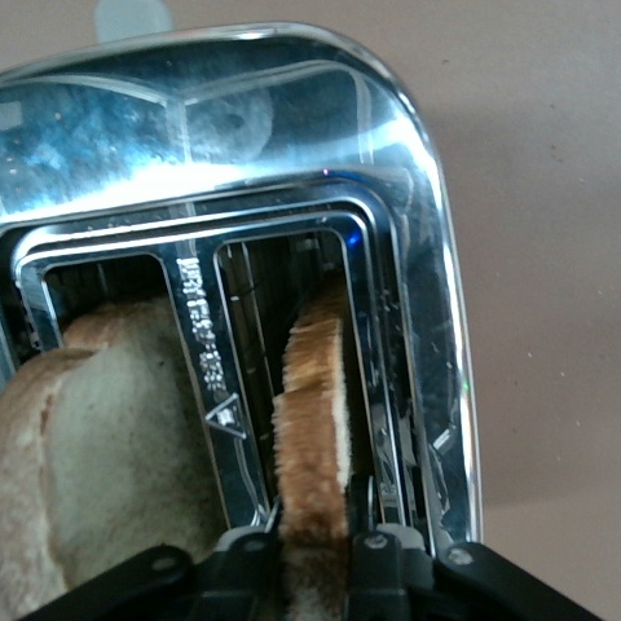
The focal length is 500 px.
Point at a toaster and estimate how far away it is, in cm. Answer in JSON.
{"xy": [211, 168], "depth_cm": 12.9}
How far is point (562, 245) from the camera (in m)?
0.32
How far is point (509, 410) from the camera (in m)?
0.35
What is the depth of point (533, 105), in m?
0.29
